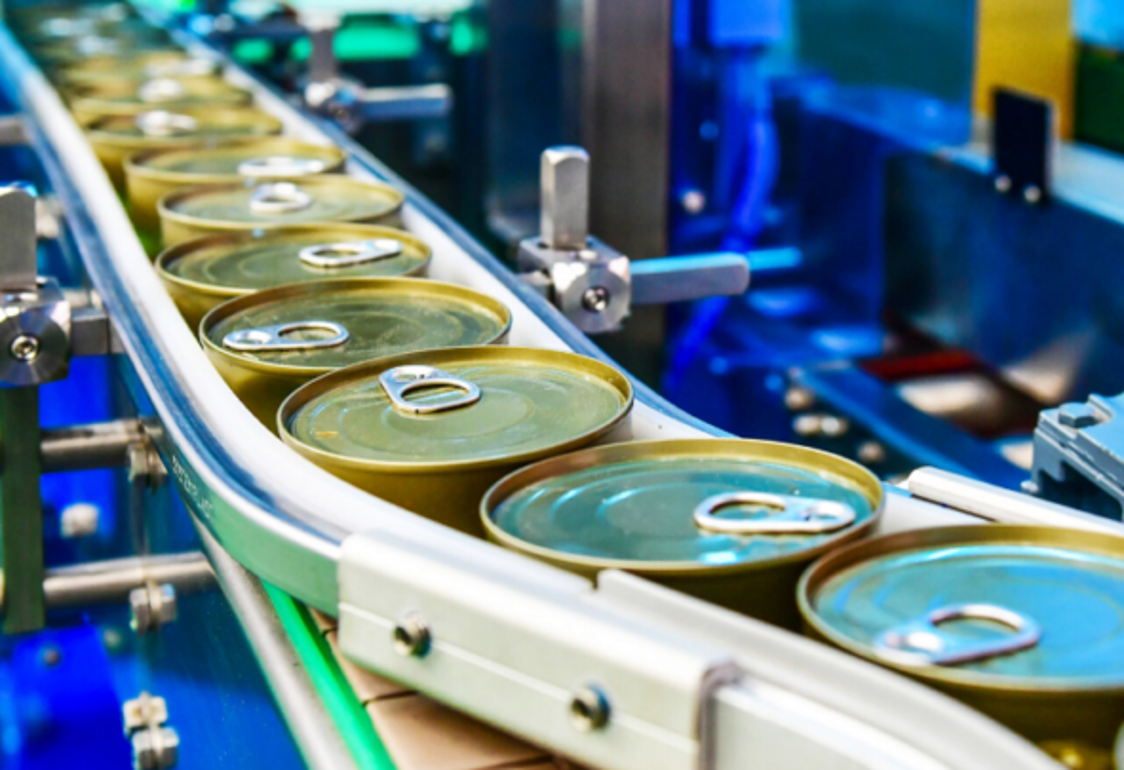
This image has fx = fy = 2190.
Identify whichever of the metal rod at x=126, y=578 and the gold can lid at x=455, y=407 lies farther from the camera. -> The metal rod.
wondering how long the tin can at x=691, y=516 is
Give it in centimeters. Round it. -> 8 centimeters.
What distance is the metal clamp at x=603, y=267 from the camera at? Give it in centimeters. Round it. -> 65 centimeters.
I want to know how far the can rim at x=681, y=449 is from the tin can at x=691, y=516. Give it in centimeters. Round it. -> 3 centimeters.
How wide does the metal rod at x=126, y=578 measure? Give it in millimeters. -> 12 millimeters.
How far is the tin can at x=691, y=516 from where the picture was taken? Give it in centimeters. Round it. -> 45 centimeters.
